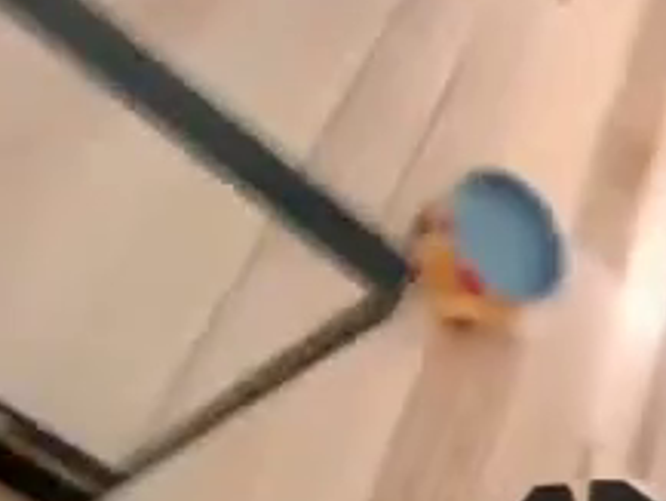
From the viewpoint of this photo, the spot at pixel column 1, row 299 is 0.283 m away.
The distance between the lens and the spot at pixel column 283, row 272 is 0.392 m.
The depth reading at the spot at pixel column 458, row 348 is 0.424 m.
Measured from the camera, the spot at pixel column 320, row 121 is 0.373 m away.
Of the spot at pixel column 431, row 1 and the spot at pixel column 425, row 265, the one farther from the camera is the spot at pixel column 431, row 1.
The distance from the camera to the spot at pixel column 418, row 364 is 0.409 m.
